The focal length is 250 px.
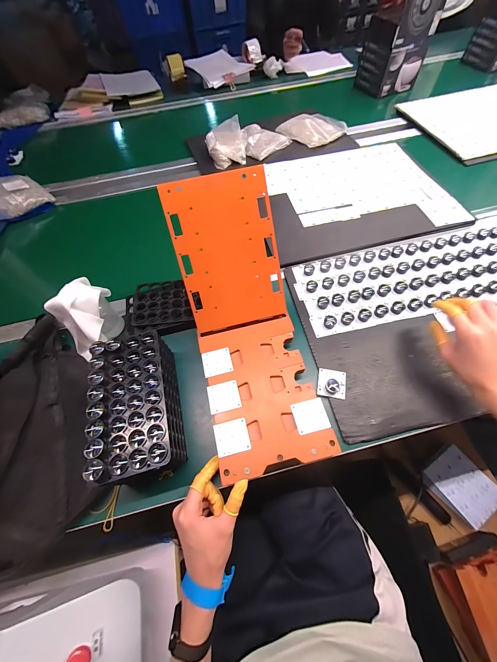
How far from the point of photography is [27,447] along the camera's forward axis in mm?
365

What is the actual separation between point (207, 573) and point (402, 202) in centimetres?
80.9

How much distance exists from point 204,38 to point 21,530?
2.61 metres

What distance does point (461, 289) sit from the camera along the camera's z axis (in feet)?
1.56

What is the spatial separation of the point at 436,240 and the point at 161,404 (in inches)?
25.22

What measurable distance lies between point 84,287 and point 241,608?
574 millimetres

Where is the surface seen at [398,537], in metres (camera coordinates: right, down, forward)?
(0.385, 0.530, 0.637)

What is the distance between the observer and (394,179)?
65.4 cm

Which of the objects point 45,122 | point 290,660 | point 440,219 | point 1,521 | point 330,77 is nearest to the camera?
point 1,521

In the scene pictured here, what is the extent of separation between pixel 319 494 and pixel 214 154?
2.939ft

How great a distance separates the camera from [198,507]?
321mm

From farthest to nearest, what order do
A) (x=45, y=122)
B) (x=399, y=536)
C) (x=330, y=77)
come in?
(x=330, y=77) → (x=45, y=122) → (x=399, y=536)

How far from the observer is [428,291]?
488 millimetres

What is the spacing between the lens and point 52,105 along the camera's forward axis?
1023 mm

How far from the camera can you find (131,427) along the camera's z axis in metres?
0.32

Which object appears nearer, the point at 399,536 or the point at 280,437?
the point at 280,437

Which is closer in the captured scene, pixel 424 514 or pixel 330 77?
pixel 424 514

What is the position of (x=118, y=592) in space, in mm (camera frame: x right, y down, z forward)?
(-202, 406, 386)

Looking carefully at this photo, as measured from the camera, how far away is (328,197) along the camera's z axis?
0.64 meters

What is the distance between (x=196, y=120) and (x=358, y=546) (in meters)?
1.48

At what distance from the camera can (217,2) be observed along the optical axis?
1570 mm

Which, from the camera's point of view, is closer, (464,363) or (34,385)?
(464,363)

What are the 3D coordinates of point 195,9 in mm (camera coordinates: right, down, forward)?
(-334, -2032, 1569)
